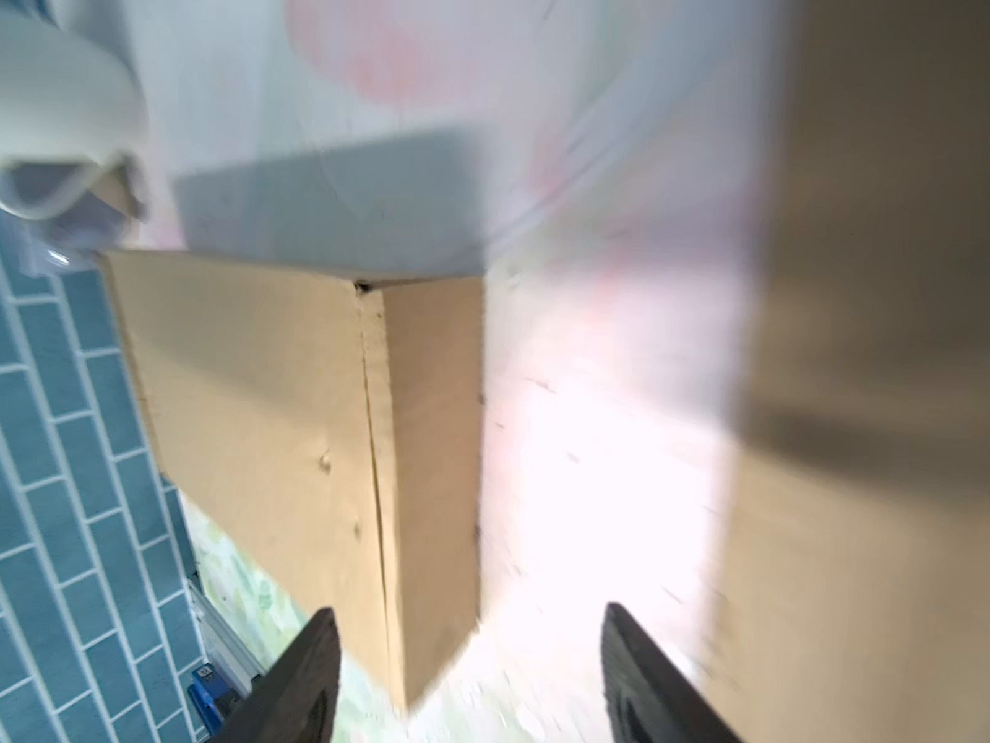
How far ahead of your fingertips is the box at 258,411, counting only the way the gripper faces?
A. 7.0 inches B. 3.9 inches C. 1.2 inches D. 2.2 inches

B

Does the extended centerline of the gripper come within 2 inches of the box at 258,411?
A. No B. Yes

A

